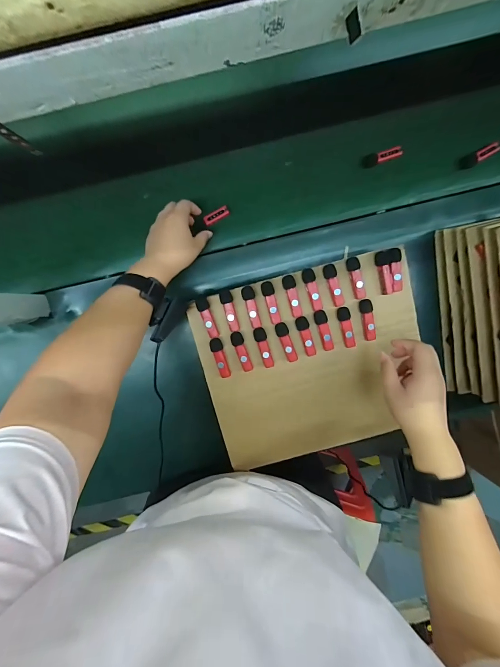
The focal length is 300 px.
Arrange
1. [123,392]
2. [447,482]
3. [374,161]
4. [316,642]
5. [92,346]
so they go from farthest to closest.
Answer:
[123,392]
[374,161]
[447,482]
[92,346]
[316,642]

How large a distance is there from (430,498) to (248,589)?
24.1 centimetres

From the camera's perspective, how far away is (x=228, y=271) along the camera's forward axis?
548mm

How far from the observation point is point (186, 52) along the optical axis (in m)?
0.118

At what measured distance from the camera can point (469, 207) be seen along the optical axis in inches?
21.48

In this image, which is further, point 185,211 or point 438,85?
point 438,85

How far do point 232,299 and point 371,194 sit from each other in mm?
313

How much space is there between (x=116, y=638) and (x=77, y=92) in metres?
0.271

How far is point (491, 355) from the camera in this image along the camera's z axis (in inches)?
19.45

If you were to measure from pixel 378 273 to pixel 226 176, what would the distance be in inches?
12.10

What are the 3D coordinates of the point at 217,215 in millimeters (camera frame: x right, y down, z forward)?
(-55, -201, 518)

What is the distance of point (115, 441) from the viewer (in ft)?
1.875

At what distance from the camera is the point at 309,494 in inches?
20.81

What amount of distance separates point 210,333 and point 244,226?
220 mm

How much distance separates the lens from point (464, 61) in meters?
0.624

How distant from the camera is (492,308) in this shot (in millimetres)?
472

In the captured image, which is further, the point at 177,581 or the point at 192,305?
the point at 192,305

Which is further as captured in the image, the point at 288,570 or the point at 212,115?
the point at 212,115

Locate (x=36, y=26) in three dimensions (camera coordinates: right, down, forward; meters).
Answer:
(-0.065, -0.094, 0.093)

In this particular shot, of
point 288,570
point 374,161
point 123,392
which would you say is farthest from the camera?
point 123,392

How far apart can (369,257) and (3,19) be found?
0.461 meters

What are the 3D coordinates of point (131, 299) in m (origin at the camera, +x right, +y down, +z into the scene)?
(-0.147, -0.042, 0.379)

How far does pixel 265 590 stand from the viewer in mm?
228
